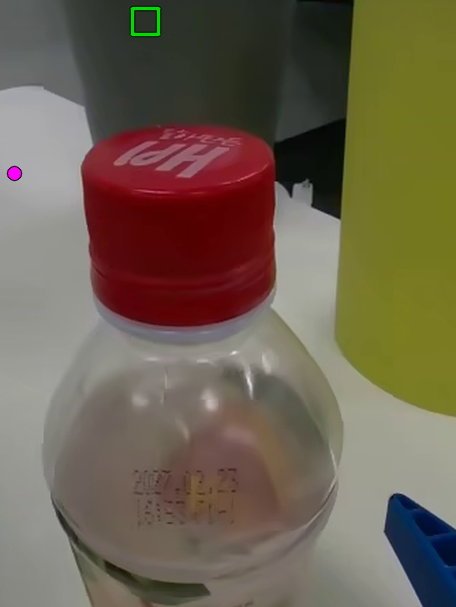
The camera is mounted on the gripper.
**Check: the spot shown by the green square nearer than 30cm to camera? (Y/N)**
N

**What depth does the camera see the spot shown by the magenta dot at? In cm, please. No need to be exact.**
approximately 66cm

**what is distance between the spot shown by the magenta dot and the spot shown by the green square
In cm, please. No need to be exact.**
approximately 34cm

